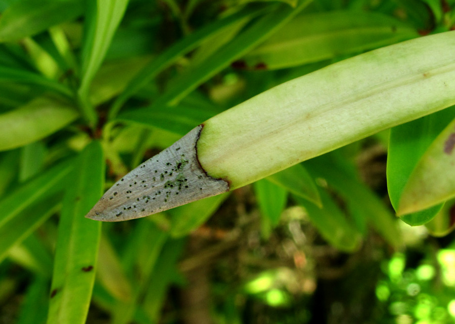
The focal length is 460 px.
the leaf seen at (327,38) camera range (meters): 0.179
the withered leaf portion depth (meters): 0.114
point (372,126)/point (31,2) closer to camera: point (372,126)
